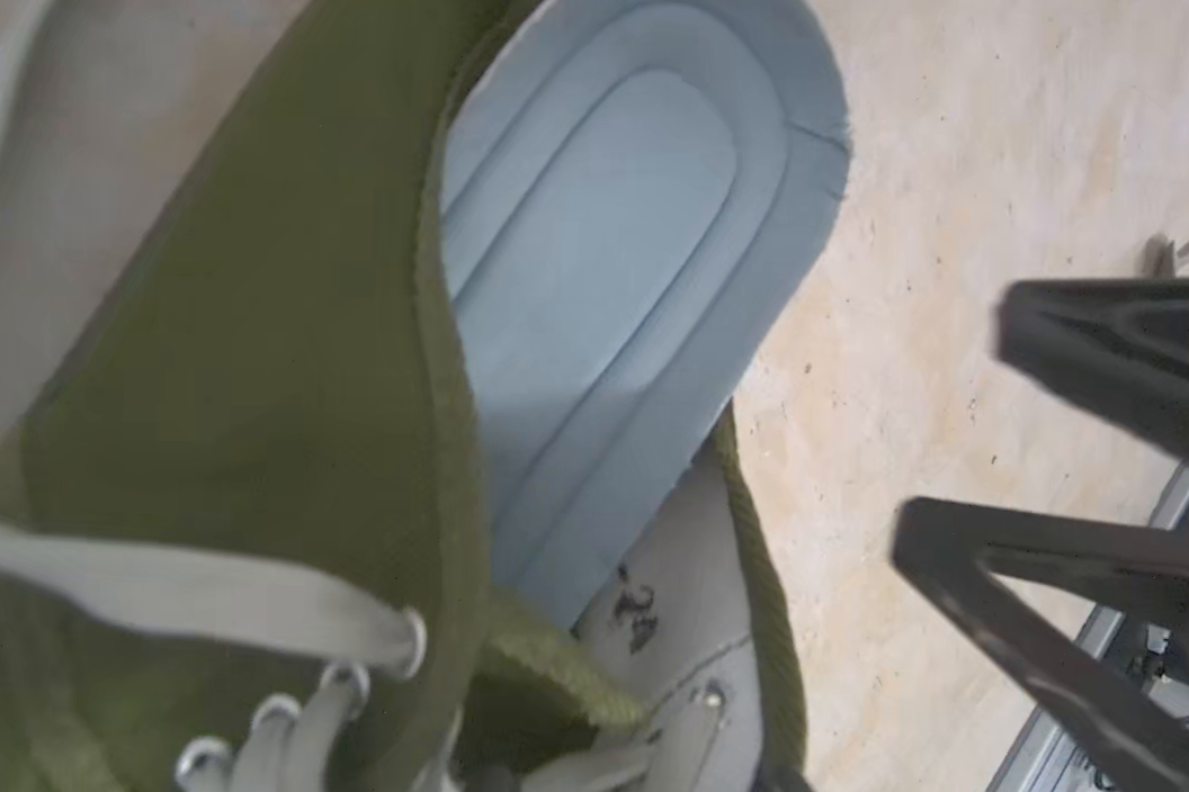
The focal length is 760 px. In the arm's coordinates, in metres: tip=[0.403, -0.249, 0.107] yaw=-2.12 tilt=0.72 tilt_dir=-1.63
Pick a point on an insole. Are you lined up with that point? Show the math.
Insole: pixel (646, 138)
Where the gripper would land if lowered straight down: (364, 557)
Gap right in the picture ≈ 0.030 m
Gap up in the picture ≈ 0.079 m
Picture right, in the arm's axes = (cos(yaw), sin(yaw)) = (cos(-2.12), sin(-2.12)) = (-0.522, -0.853)
Picture up, in the arm's axes = (-sin(yaw), cos(yaw)) = (0.853, -0.522)
Move = gap right * picture right + gap up * picture up = 0.030 * (-0.522, -0.853) + 0.079 * (0.853, -0.522) = (0.052, -0.067) m
Target = tip + move = (0.403, -0.249) + (0.052, -0.067) = (0.455, -0.316) m
Distance to move = sqrt(0.052^2 + (-0.067)^2) = 0.085 m
Lined up (within 0.02 m)? 0.085 >= 0.02, so no
